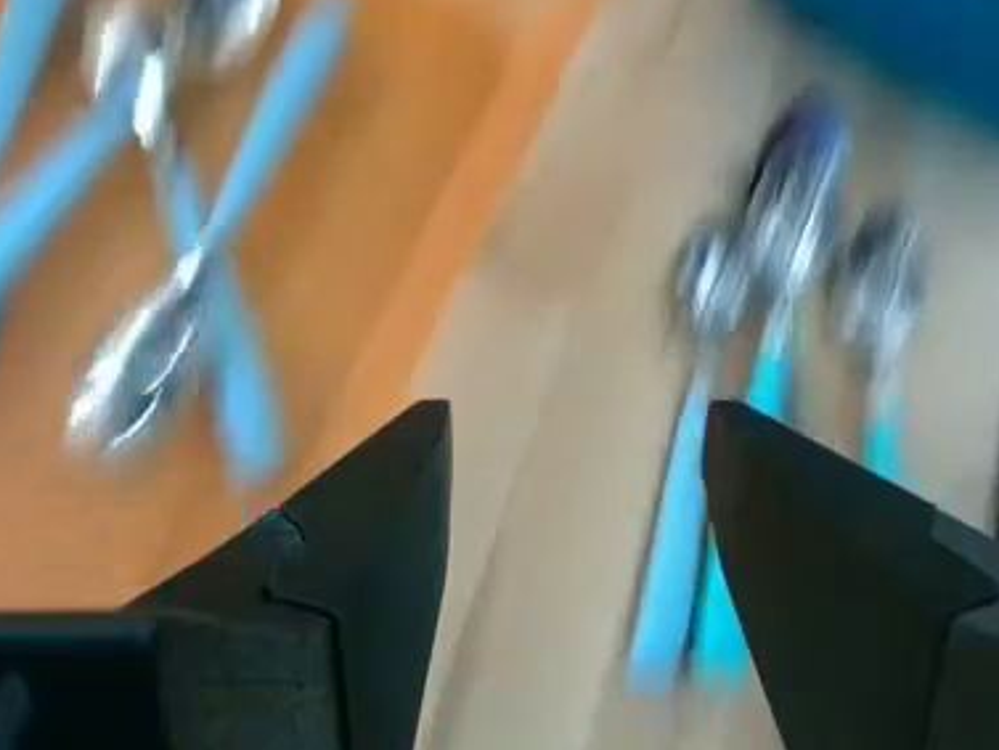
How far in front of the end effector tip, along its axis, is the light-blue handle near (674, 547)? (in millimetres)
128 mm
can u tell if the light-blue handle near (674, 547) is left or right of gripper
Right
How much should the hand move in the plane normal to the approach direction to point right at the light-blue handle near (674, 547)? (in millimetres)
43 mm right, 113 mm down
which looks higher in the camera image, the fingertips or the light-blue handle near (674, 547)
The fingertips
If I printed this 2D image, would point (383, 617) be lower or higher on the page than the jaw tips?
Lower
